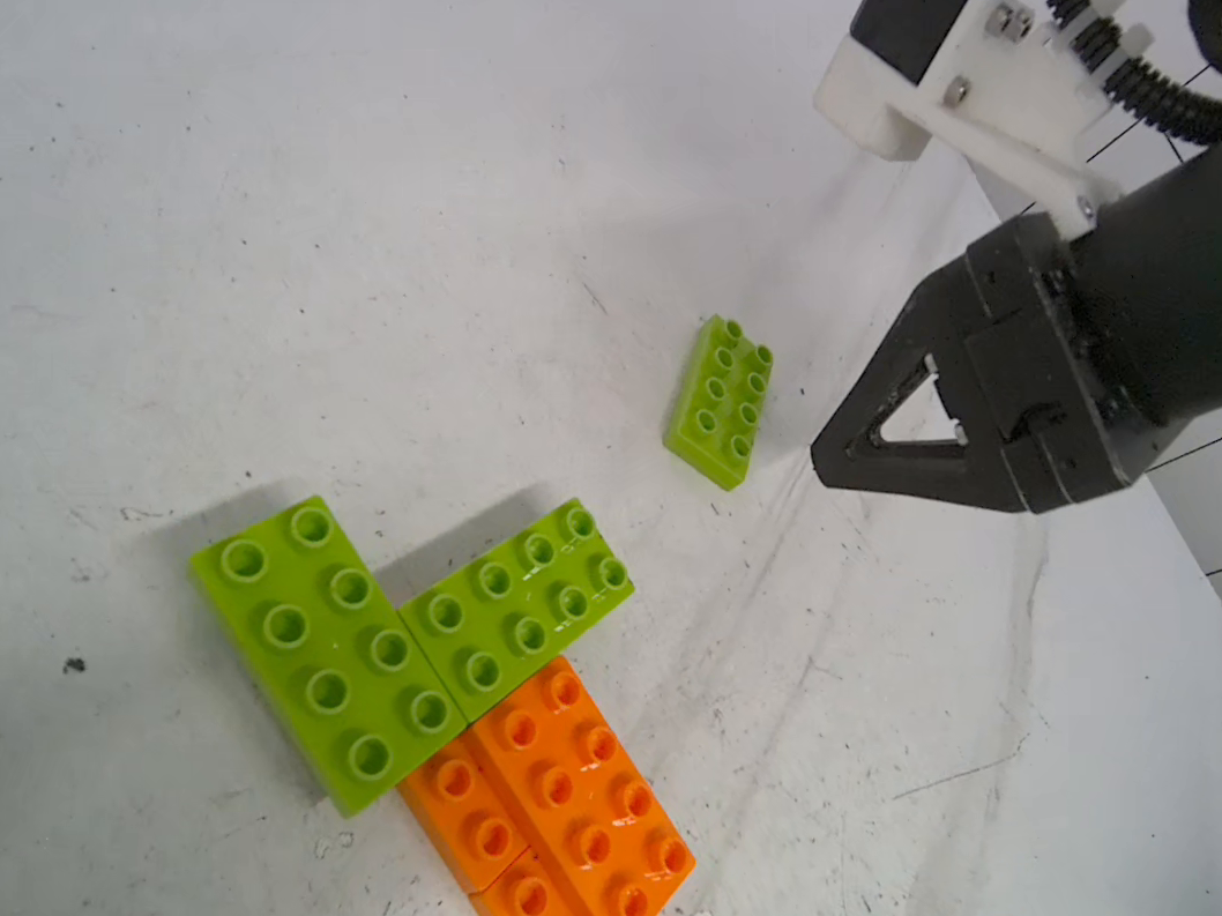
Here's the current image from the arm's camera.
### Cutting a taut straight cable from the camera to each object, which object, the lime-green studded plastic brick at x=352, y=686 or the green brick at x=730, y=364, gets the shorter cable?
the lime-green studded plastic brick

### If you nudge a selection box from the green brick at x=730, y=364 to the lime-green studded plastic brick at x=352, y=686 on this image using arrow keys, do you press left or right?
left

### Which way should the lime-green studded plastic brick at x=352, y=686 slide to reach the farther side edge of the photo, right or left?
right

